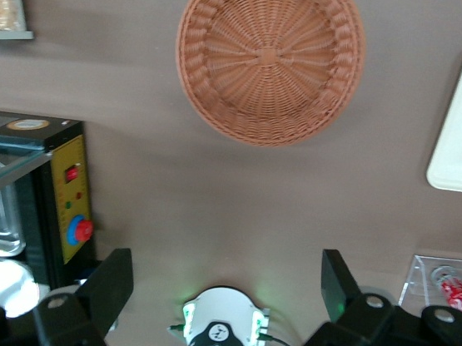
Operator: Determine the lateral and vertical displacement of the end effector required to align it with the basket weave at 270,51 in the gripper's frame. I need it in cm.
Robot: 4.4 centimeters to the right and 15.4 centimeters up
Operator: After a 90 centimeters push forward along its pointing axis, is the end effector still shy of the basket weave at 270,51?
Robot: no
